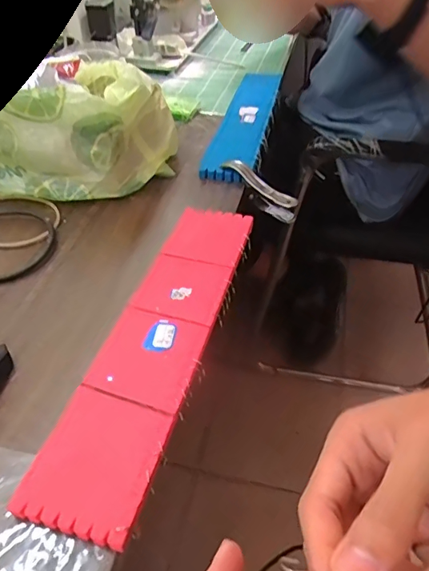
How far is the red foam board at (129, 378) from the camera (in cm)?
40.7
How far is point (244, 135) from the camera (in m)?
0.711
